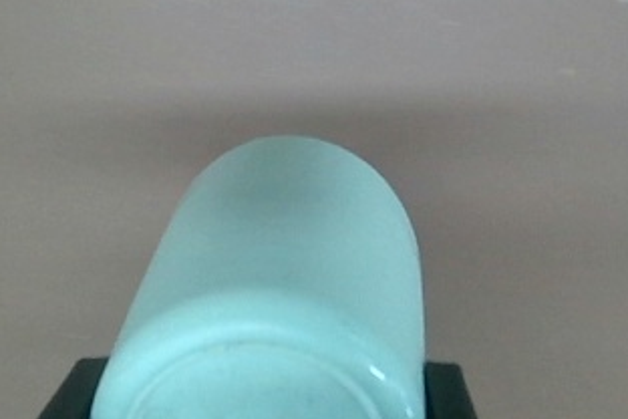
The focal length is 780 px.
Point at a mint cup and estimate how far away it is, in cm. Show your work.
Pixel: (260, 403)
Endpoints: (107, 366), (421, 366)
Apparent span = 421 − 107 = 314 px
Physical span ≈ 5.3 cm
Depth = focal length × physical span / apparent span = 780 × 5.3 / 314 = 13.2 cm
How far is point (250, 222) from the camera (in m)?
0.158
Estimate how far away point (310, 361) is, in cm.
12.4
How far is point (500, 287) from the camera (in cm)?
38.3
